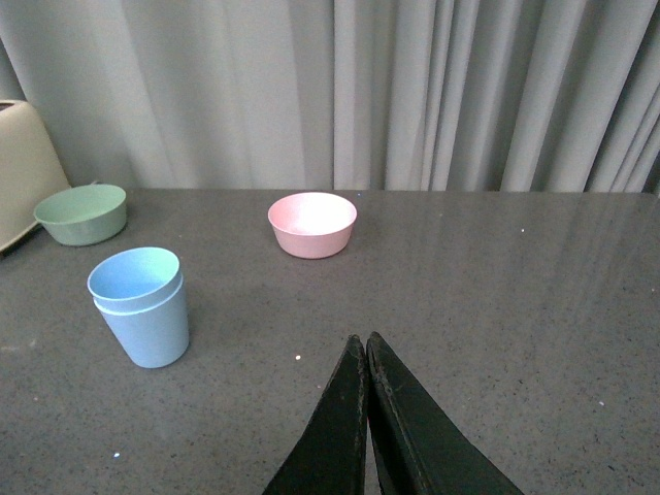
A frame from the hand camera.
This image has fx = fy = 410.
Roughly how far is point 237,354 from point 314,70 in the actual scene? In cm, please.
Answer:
43.5 cm
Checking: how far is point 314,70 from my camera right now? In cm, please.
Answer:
61.7 cm
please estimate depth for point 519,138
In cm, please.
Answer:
68.4 cm
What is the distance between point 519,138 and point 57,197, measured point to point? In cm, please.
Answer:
74.6 cm
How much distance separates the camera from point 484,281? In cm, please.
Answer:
51.1 cm
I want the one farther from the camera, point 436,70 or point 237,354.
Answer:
point 436,70
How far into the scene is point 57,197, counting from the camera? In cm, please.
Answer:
62.5 cm
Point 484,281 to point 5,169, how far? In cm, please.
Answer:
66.3 cm
